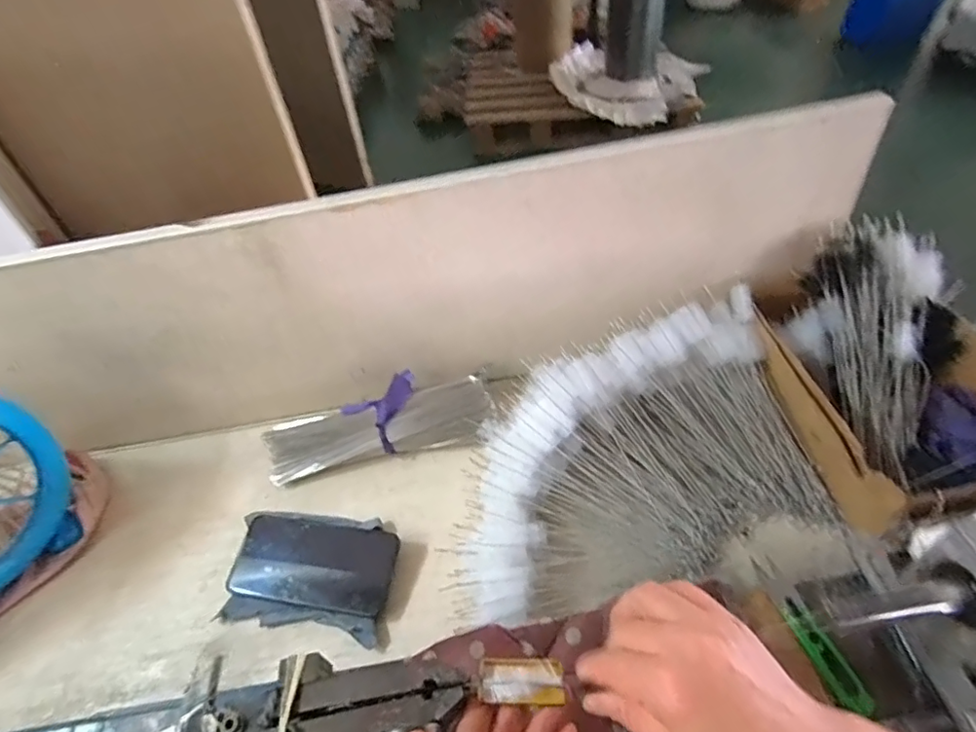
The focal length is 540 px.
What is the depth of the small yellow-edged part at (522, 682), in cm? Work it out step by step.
Edges: (477, 683), (565, 683)
Actual span parallel to the image plane ≈ 5.2 cm
Span in the image = 565 - 477 = 88 px
Distance from the camera = focal length × actual span / span in the image = 540 × 5.2 / 88 = 31.9 cm
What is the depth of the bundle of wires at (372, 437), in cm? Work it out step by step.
Edges: (269, 459), (492, 401)
Actual span parallel to the image plane ≈ 25.9 cm
Span in the image = √((492 - 269)² + (459 - 401)²) = 230 px
Distance from the camera = focal length × actual span / span in the image = 540 × 25.9 / 230 = 60.8 cm
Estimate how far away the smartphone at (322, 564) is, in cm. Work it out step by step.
Edges: (240, 547), (393, 575)
Actual span parallel to the image plane ≈ 15.3 cm
Span in the image = √((393 - 240)² + (575 - 547)²) = 156 px
Distance from the camera = focal length × actual span / span in the image = 540 × 15.3 / 156 = 53.0 cm
